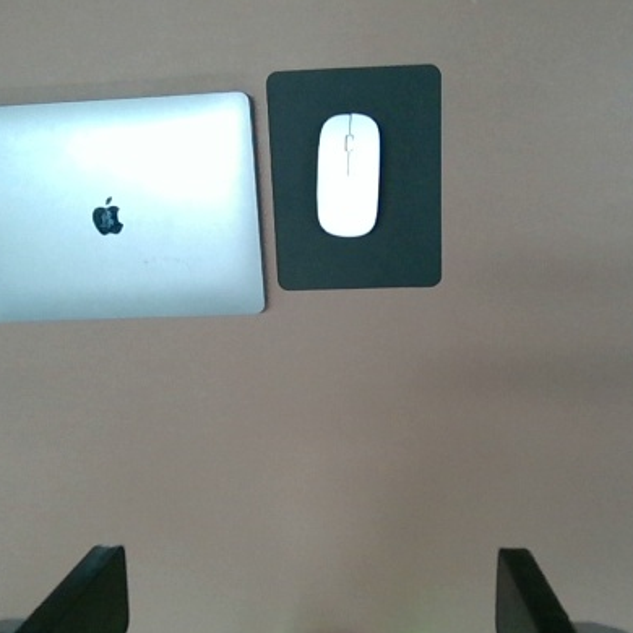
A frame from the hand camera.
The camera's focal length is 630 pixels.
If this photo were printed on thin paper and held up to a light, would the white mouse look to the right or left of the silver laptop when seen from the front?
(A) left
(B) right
B
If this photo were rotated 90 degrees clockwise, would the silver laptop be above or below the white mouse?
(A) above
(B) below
A
